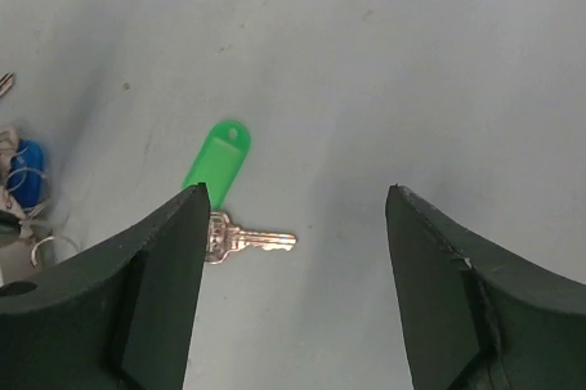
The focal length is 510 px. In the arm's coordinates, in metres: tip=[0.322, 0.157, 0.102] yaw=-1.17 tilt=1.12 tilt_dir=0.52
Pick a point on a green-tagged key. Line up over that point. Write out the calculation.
Green-tagged key: pixel (219, 161)
Where the gripper would land: (346, 215)
Gap right in the picture ≈ -0.062 m
Gap up in the picture ≈ 0.027 m
Picture right, in the arm's axes = (cos(yaw), sin(yaw)) = (cos(-1.17), sin(-1.17)) = (0.390, -0.921)
Picture up, in the arm's axes = (-sin(yaw), cos(yaw)) = (0.921, 0.390)
Move = gap right × picture right + gap up × picture up = -0.062 × (0.390, -0.921) + 0.027 × (0.921, 0.390) = (0.001, 0.068) m
New position = tip + move = (0.322, 0.157) + (0.001, 0.068) = (0.323, 0.225) m
Distance to move = √(0.001² + 0.068²) = 0.068 m
Already lined up (within 0.02 m)? 0.068 ≥ 0.02, so no
